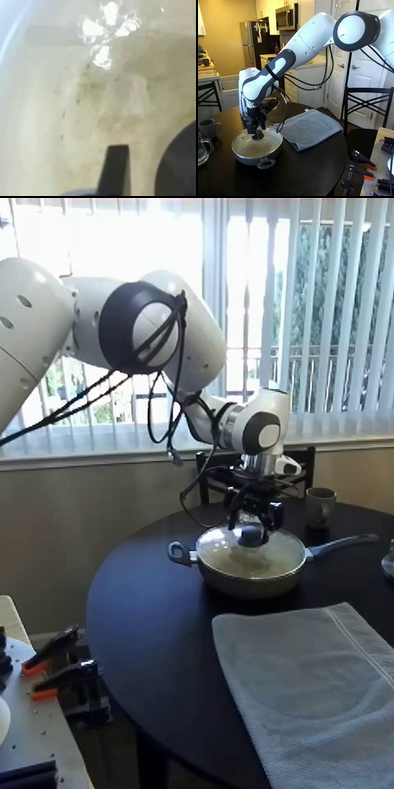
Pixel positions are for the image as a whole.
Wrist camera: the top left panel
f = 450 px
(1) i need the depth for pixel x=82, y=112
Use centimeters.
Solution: 26.9
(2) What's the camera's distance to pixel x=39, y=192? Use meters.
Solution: 0.278
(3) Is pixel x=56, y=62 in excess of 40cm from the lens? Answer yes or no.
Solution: no
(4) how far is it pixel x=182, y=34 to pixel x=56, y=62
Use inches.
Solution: 2.9
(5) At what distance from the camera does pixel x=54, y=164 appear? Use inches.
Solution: 10.8
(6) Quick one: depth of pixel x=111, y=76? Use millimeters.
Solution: 263
